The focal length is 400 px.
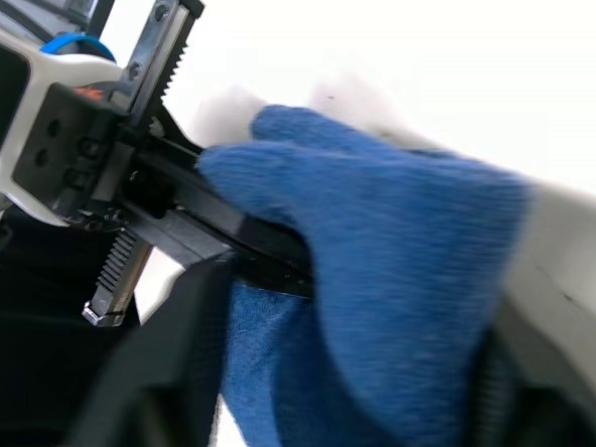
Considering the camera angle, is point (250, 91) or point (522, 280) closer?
point (522, 280)

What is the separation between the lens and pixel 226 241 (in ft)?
0.350

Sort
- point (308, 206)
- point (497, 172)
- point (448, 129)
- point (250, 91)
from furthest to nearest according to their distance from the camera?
point (250, 91)
point (448, 129)
point (308, 206)
point (497, 172)

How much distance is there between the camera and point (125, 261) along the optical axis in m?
0.142

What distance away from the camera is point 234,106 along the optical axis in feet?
0.652

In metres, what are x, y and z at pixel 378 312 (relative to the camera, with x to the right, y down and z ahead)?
(0.013, 0.015, 0.066)

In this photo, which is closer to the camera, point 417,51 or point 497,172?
point 497,172

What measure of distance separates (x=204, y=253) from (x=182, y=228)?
11mm

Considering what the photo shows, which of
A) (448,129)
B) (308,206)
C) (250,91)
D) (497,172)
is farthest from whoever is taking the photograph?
(250,91)

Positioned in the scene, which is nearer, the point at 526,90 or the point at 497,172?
the point at 497,172

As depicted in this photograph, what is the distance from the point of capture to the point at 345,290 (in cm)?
7.5

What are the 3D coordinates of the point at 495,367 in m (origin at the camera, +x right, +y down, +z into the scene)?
(0.030, 0.022, 0.060)

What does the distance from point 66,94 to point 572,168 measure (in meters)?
0.136

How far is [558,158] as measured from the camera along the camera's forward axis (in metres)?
0.087

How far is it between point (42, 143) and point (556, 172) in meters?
0.139

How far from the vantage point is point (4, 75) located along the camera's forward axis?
113 mm

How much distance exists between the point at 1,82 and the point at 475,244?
0.134m

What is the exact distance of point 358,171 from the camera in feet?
0.245

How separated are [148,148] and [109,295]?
0.059 metres

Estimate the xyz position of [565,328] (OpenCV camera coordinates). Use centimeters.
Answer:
(5.4, 2.1, 7.9)

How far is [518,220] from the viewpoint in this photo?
6.4 cm

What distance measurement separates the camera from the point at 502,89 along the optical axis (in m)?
0.099
